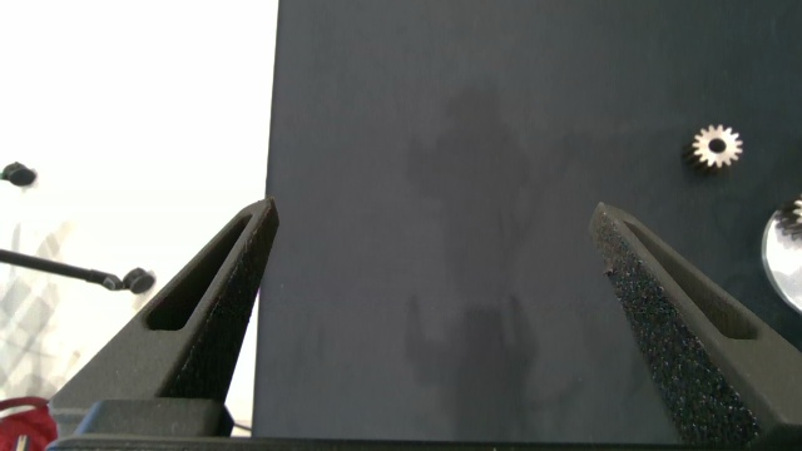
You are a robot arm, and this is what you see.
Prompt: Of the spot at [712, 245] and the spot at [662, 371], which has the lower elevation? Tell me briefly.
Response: The spot at [712, 245] is lower.

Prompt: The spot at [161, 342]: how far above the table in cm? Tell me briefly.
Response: Its height is 38.5cm.

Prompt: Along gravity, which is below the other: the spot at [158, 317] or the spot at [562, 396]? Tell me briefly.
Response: It's the spot at [562, 396].

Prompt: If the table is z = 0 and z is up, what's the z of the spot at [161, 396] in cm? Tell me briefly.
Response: Its height is 39.1cm.

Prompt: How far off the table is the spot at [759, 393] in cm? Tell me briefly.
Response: It's 37.0cm up.

